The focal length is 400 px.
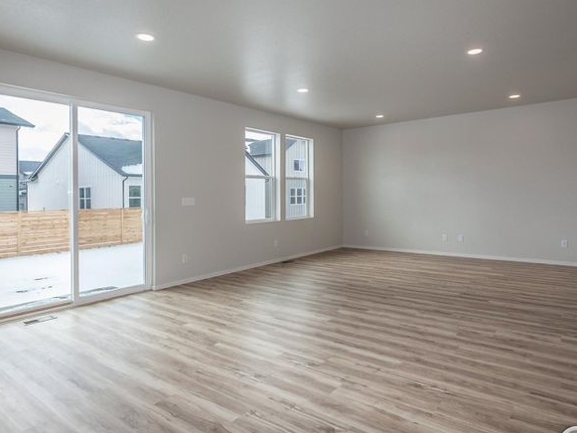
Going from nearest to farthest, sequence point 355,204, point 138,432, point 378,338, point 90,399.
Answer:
point 138,432 → point 90,399 → point 378,338 → point 355,204

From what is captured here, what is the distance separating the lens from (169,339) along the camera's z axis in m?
3.39

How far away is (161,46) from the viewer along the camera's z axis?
3728mm

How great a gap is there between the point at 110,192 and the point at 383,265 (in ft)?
13.4

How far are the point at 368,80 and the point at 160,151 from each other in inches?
108

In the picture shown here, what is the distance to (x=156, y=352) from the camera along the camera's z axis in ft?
10.2

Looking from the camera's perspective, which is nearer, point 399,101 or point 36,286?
point 36,286

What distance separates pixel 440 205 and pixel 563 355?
15.6ft

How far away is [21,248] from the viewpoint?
416cm

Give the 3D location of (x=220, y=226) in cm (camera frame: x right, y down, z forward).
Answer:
(-98, 15, 604)

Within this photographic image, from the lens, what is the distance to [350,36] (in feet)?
11.3

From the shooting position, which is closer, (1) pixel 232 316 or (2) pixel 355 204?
(1) pixel 232 316

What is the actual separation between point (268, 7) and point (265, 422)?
8.83 ft

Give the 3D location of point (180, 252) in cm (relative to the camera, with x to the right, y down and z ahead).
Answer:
(-143, 48, 548)

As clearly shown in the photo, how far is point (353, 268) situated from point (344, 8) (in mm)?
4138

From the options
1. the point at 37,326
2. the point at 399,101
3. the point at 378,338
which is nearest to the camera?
the point at 378,338

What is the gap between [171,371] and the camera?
275cm

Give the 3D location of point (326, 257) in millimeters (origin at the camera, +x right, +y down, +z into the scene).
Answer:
(706, 753, 7387)

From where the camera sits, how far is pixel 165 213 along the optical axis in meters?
5.27

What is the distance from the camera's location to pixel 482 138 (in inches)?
265

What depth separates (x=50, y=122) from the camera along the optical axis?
433 cm

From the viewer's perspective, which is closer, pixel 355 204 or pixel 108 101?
pixel 108 101

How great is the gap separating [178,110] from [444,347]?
428 cm
